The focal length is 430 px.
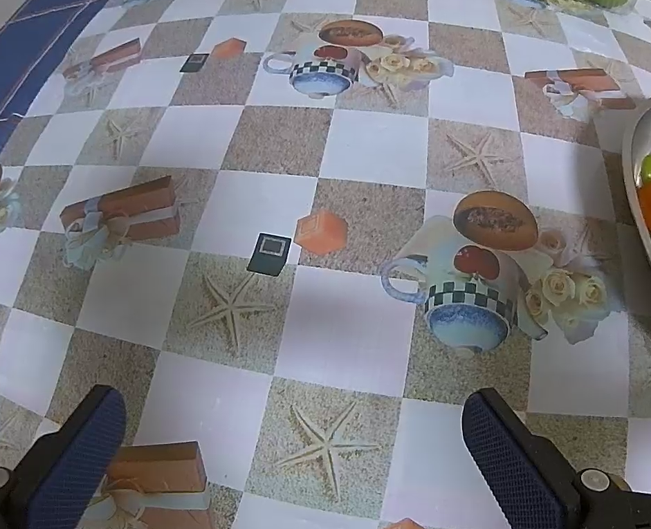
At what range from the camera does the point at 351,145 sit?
10.70 inches

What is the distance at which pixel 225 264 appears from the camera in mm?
242

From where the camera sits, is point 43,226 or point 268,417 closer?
point 268,417

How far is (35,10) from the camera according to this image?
1.513ft

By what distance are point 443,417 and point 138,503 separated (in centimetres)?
16.3

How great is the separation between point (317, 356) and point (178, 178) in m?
0.154

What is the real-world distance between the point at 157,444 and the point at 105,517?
0.175 ft

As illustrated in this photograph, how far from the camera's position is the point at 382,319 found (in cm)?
22.1

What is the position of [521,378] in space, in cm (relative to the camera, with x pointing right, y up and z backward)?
(10.4, -5.9, -20.1)

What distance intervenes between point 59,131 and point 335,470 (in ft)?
1.153

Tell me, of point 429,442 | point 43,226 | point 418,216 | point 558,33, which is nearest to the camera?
point 429,442

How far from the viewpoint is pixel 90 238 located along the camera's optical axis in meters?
0.260

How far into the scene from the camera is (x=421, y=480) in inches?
7.20

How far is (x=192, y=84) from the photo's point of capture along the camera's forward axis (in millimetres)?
314

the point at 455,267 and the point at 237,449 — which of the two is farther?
the point at 455,267

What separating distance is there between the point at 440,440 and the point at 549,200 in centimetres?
16.1

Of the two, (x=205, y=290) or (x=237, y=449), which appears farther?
(x=205, y=290)

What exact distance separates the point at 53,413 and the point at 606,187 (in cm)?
38.8

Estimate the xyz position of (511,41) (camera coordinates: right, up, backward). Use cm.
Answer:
(16.5, 19.2, -30.8)

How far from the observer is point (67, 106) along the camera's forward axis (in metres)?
0.328

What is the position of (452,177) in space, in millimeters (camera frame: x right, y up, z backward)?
(80, 54, -255)

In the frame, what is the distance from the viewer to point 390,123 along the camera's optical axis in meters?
0.278

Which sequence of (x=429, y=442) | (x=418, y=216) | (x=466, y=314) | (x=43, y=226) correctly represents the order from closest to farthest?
(x=429, y=442)
(x=466, y=314)
(x=418, y=216)
(x=43, y=226)
